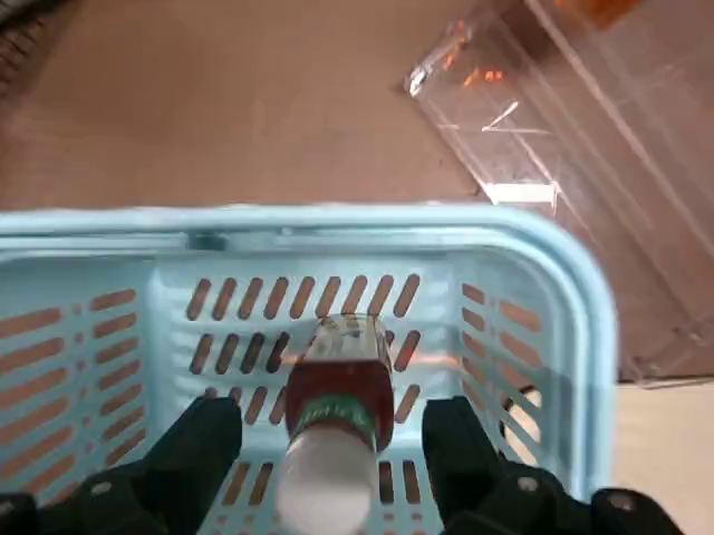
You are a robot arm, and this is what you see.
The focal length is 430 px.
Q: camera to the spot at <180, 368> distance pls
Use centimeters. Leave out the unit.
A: 36.8
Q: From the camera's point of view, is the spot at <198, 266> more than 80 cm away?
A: no
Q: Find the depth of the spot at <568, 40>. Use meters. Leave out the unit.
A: 0.274
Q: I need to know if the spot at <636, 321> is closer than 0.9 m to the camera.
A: yes
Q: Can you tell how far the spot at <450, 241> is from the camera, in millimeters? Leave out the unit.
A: 180
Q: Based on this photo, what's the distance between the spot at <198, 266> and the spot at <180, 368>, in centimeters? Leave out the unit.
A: 9.0
